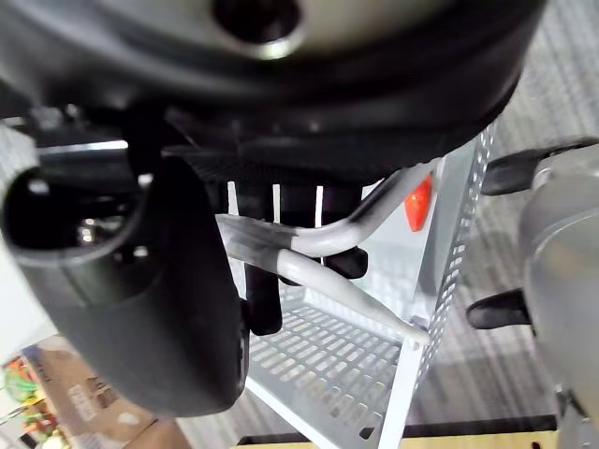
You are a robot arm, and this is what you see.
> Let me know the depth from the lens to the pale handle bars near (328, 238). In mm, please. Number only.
88
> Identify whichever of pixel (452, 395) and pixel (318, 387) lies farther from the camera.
pixel (452, 395)
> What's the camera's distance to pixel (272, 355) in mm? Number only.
309
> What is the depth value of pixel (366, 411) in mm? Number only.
244
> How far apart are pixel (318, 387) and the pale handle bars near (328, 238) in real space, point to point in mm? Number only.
236
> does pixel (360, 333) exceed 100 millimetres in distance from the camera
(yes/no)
Yes
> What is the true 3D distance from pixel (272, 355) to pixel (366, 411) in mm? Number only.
111
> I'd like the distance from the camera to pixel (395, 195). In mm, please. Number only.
89
